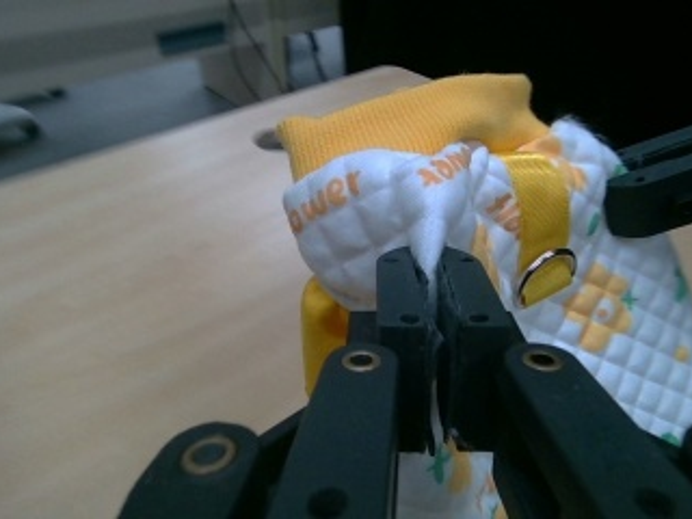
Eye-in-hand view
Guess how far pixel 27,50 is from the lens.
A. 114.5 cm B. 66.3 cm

A

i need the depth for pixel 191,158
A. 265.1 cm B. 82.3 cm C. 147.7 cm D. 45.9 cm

D

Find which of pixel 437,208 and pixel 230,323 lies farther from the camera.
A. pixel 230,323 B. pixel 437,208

A

